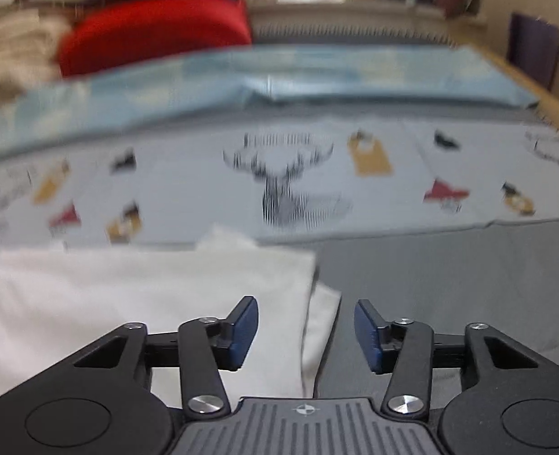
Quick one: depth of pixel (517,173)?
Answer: about 0.496 m
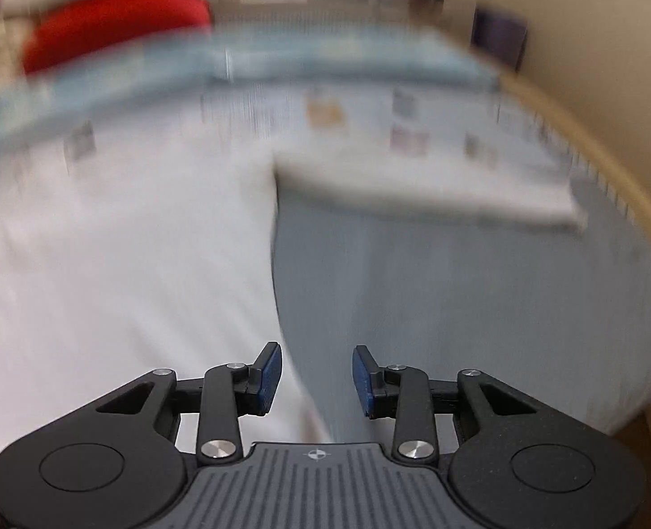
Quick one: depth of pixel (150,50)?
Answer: about 0.650 m
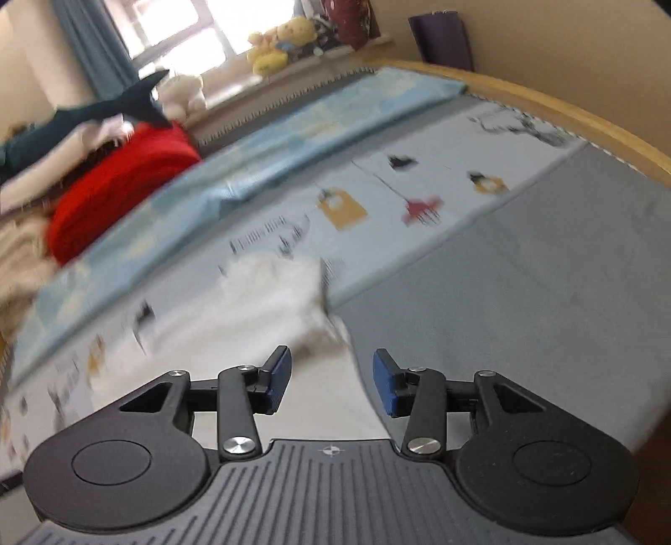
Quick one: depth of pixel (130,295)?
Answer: about 0.631 m
